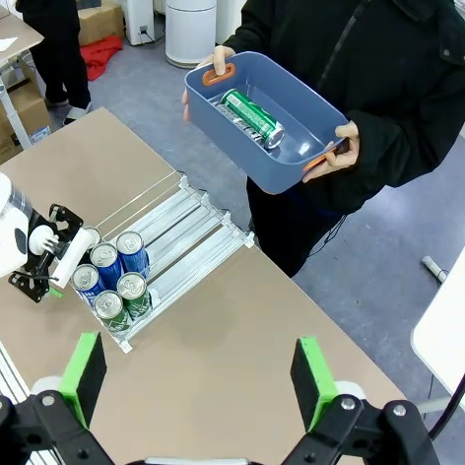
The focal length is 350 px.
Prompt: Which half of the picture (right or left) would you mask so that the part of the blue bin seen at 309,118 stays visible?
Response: left

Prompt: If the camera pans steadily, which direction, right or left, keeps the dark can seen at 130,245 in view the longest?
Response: left

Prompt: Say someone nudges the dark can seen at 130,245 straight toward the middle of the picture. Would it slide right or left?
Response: right

